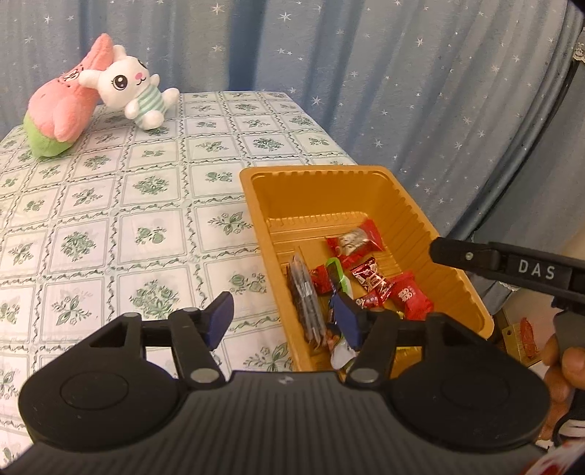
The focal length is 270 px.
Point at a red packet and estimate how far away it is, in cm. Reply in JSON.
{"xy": [350, 246], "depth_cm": 31.2}
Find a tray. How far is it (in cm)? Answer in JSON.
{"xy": [297, 206], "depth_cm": 35.3}
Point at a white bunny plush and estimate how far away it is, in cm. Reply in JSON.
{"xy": [127, 86], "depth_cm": 36.6}
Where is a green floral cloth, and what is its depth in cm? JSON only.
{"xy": [139, 220], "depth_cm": 30.9}
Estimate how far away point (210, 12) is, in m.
0.466
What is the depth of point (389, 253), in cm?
34.8
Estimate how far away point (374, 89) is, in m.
0.725
